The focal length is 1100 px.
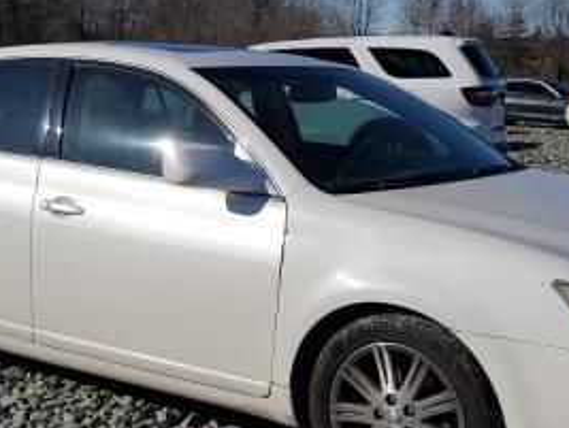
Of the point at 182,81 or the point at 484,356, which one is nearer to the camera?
the point at 484,356

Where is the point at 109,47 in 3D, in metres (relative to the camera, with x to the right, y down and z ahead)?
(-0.74, -0.70, 4.75)

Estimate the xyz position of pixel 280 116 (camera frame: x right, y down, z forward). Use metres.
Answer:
(-0.02, -0.38, 4.30)

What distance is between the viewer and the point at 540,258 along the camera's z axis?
11.2 feet

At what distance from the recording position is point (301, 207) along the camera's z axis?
3835mm

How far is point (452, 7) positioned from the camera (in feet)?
252

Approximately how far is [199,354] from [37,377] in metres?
1.30

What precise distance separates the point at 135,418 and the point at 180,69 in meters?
1.42

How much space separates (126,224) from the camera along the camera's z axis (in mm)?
4152

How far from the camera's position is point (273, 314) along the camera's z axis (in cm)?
379

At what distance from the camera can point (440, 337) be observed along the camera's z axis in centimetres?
346

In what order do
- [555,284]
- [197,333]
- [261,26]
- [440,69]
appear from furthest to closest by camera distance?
1. [261,26]
2. [440,69]
3. [197,333]
4. [555,284]

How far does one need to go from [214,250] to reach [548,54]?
77185mm

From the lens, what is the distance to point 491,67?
43.4 ft

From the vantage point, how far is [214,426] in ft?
14.5

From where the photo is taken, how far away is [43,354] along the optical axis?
4501 mm

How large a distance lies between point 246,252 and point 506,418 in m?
1.08

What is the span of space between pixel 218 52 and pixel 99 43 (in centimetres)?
52

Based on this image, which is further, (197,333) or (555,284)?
(197,333)

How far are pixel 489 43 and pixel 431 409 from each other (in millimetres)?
71480

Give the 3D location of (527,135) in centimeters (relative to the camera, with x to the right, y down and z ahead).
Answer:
(549, -178, 2484)

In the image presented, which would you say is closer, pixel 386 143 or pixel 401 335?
pixel 401 335

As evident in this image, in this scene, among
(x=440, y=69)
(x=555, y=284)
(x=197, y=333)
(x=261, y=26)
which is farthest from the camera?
(x=261, y=26)
